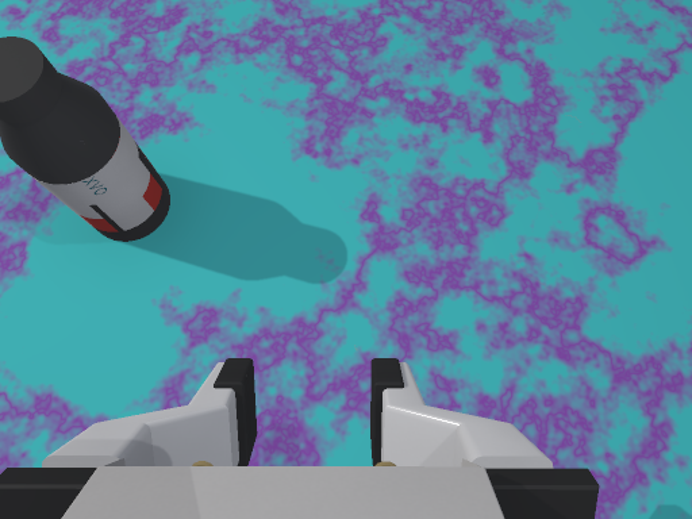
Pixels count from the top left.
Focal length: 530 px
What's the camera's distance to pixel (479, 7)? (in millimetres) about 355 mm
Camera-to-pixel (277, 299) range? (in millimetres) about 291 mm
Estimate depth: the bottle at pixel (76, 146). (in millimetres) about 222 mm
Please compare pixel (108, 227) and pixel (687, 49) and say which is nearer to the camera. pixel (108, 227)
